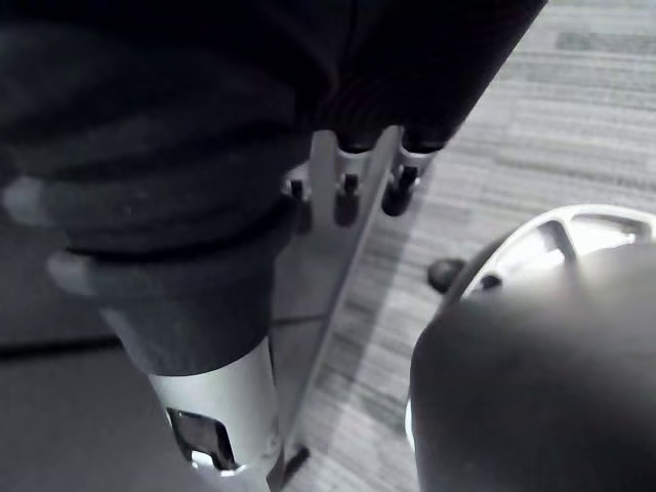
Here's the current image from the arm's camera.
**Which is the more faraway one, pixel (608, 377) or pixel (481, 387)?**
pixel (481, 387)

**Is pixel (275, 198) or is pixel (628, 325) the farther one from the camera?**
pixel (628, 325)

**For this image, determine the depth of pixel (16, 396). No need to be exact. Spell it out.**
fifteen centimetres

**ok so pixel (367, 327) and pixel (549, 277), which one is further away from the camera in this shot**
pixel (367, 327)

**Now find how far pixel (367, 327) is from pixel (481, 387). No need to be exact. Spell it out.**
forty-seven centimetres

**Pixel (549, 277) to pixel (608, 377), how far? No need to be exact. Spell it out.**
nine centimetres

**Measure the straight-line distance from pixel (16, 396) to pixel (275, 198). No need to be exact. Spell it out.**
eighteen centimetres

